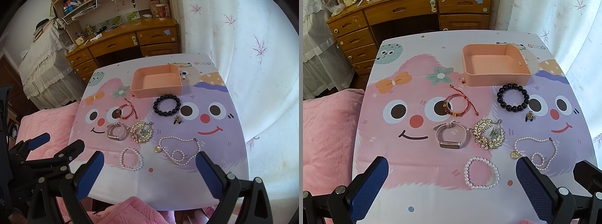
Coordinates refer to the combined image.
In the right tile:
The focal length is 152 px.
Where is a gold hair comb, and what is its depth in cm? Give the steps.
Position in the image: (488, 136)
Endpoints: (484, 118), (493, 149)
Size in pixels = sqrt((493 - 484)^2 + (149 - 118)^2) = 32 px
True size: about 7.1 cm
Distance from the camera = focal length * true size / size in pixels = 152 * 7.1 / 32 = 33.7 cm
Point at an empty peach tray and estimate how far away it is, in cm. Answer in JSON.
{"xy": [495, 77], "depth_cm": 36.1}
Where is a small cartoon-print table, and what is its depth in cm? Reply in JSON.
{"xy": [427, 207], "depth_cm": 26.4}
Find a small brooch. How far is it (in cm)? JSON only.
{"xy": [530, 116], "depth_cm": 33.9}
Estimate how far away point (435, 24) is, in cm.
101.3
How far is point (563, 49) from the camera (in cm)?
38.5
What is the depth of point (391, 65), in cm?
44.7
